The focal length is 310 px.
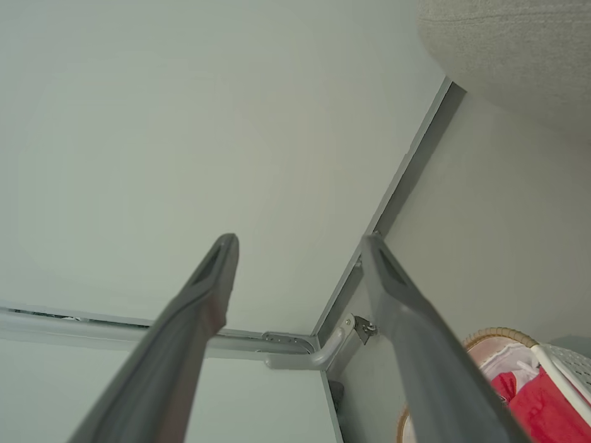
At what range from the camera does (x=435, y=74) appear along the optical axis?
0.635 metres

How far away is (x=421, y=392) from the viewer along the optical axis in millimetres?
66

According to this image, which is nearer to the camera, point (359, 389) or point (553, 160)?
point (553, 160)

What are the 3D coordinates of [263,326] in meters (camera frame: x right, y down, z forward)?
(-0.096, 0.323, 0.952)

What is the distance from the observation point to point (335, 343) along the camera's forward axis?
838 mm

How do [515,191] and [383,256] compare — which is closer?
[383,256]

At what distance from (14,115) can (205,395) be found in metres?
0.695

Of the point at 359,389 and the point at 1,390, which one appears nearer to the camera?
the point at 1,390

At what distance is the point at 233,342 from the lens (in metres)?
0.901

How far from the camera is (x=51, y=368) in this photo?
635 millimetres

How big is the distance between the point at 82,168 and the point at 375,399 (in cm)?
84.7

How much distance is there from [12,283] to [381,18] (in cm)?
101.1

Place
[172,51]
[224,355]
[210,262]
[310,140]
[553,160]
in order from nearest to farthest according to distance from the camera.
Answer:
[210,262] < [553,160] < [172,51] < [310,140] < [224,355]

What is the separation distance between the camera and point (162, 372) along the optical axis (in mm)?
64

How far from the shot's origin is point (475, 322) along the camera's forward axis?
556 millimetres

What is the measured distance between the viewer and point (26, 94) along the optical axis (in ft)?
1.708

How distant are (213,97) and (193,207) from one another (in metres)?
0.251

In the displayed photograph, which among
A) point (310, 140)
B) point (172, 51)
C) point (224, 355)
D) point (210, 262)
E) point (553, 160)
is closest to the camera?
point (210, 262)

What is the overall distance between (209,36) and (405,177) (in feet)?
1.897

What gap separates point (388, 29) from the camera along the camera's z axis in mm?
579

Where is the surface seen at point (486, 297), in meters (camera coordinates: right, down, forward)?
(0.335, 0.134, 0.544)

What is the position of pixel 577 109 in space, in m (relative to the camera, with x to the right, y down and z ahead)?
(0.213, -0.085, 0.228)

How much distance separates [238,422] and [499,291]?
1.973 ft
